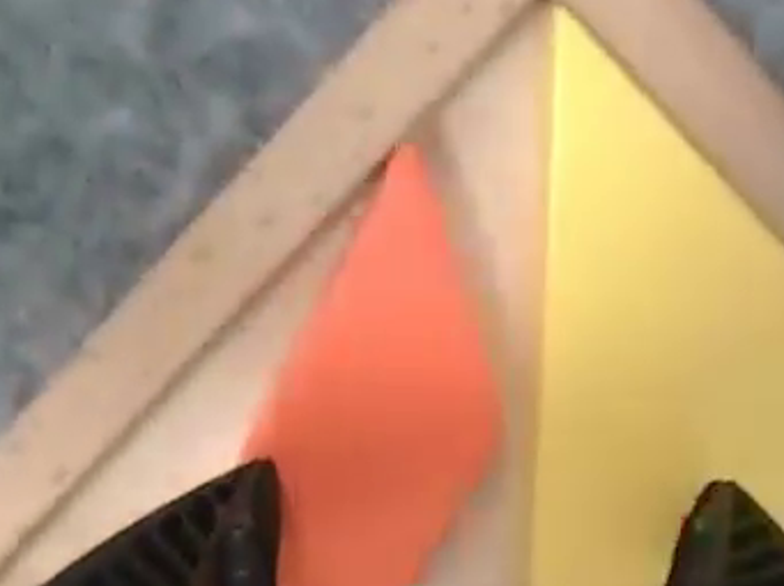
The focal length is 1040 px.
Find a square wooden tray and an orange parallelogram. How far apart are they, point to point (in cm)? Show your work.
Square wooden tray: at (336, 122), depth ≈ 11.3 cm
Orange parallelogram: at (371, 419), depth ≈ 12.5 cm
Difference in the image plane ≈ 3.4 cm
Depth difference = 12.5 - 11.3 = 1.2 cm
Total distance = √(difference in the image plane² + depth difference²) = √(3.4² + 1.2²) = 3.6 cm
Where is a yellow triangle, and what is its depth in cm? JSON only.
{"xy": [704, 327], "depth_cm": 11.9}
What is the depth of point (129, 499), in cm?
13.6
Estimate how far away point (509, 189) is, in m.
0.120
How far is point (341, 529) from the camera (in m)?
0.130
